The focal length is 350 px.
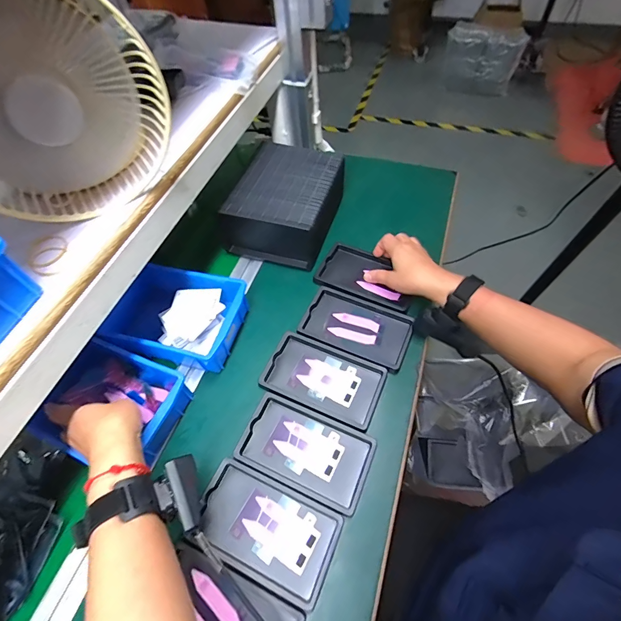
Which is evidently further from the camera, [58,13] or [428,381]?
[428,381]

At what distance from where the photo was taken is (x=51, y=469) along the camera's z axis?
0.44 metres

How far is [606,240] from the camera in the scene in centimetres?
144.7

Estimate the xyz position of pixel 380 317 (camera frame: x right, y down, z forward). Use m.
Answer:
(0.108, 0.011, 0.543)

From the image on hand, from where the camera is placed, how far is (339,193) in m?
0.63

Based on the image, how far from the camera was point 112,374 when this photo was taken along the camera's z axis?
0.49 metres

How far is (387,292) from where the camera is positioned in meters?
0.56

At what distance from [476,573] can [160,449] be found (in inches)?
14.37

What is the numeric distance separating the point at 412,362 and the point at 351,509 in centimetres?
21.3

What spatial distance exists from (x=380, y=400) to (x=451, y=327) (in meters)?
0.14

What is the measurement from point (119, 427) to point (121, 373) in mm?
164

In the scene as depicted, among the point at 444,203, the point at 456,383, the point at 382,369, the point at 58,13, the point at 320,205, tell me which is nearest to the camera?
the point at 58,13

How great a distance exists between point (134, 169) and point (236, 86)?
0.665 feet

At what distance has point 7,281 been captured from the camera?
0.28m

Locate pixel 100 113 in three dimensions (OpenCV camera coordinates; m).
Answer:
(-0.210, -0.197, 0.352)

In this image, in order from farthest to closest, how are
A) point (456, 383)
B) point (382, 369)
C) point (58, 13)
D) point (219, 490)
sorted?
point (456, 383) > point (382, 369) > point (219, 490) > point (58, 13)

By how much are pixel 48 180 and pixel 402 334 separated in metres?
0.47

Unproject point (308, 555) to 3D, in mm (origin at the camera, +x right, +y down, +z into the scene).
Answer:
(-3, 270, 387)

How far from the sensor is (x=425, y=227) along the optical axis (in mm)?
696

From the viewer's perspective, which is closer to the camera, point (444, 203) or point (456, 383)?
point (444, 203)

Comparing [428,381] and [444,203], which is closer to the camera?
[444,203]

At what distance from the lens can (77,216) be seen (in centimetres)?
35.6

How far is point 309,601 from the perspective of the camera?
36.2 centimetres
